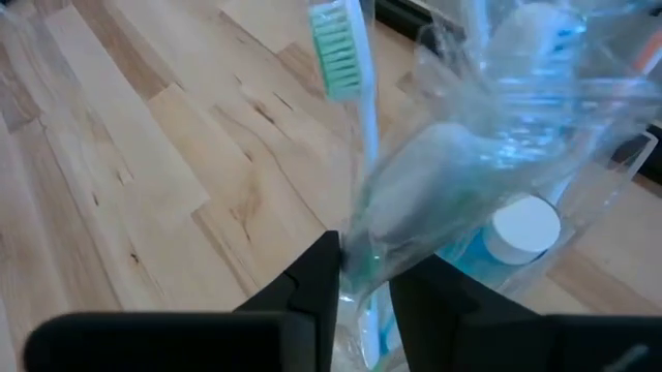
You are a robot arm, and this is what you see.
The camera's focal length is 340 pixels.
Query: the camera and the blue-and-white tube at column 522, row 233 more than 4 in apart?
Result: Yes.
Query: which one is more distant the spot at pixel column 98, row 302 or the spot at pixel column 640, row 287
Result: The spot at pixel column 98, row 302.
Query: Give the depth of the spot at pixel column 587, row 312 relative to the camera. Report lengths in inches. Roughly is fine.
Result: About 8 in.
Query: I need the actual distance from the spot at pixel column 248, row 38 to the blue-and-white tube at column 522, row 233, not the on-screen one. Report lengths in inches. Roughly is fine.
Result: About 13 in.
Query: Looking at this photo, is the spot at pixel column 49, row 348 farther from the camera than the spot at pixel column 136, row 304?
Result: No.
